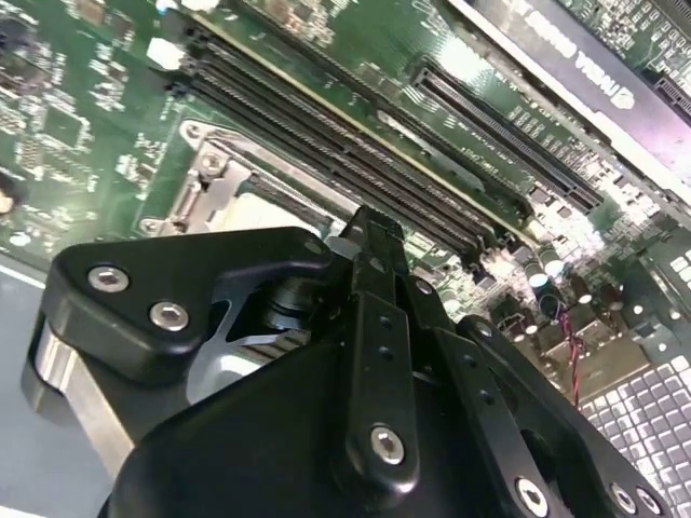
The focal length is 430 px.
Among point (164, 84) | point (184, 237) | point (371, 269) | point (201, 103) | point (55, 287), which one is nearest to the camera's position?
point (55, 287)

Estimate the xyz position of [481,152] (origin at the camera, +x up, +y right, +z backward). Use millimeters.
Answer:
(41, 54, -168)

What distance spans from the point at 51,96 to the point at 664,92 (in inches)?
8.76

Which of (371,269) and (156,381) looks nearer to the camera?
(156,381)

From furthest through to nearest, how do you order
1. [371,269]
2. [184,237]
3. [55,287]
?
[371,269] > [184,237] > [55,287]

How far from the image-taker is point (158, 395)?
0.070m

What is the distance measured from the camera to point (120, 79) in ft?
0.522

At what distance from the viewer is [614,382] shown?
0.195 meters

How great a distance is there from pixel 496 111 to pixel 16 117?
189mm

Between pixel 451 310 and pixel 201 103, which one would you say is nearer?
pixel 201 103

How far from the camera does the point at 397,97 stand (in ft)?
0.514

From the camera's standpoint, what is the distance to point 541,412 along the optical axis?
99 mm

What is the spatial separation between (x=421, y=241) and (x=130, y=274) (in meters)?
0.142

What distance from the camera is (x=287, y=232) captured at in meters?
0.114

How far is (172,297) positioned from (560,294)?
0.187 meters

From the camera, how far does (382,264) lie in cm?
12.8

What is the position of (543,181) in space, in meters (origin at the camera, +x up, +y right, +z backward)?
(0.029, 0.078, -0.167)

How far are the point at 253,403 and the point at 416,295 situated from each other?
2.58 inches

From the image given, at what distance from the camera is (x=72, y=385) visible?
0.236 feet

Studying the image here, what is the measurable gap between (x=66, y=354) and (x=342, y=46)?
12.6 centimetres

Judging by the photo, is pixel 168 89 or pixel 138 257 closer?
pixel 138 257

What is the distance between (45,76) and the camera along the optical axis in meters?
0.160

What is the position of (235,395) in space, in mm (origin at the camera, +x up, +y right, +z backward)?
(-23, -18, -69)
